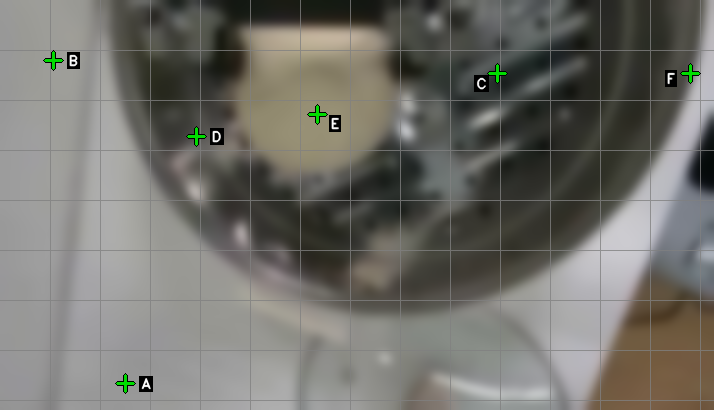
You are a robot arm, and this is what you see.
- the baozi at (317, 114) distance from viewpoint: 228 millimeters
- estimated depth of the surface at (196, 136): 293 millimeters
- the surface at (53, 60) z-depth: 474 millimeters
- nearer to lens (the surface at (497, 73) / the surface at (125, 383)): The surface at (497, 73)
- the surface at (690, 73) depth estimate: 214 millimeters
